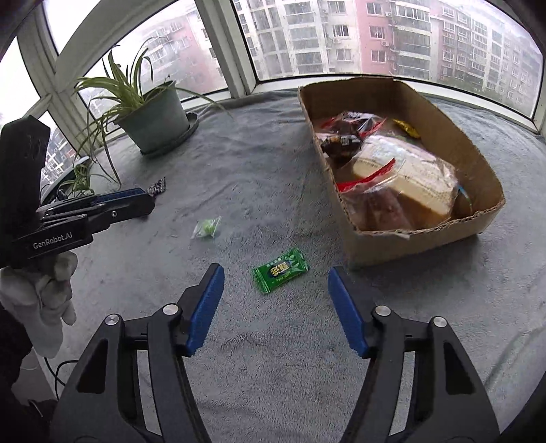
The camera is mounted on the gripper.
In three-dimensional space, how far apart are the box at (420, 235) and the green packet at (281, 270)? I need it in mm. 117 mm
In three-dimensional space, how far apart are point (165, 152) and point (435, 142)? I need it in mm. 454 mm
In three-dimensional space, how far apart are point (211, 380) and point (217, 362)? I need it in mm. 20 mm
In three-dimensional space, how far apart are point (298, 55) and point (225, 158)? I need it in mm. 288 mm
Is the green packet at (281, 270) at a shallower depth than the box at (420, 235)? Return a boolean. false
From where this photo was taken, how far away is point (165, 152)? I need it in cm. 36.3 cm
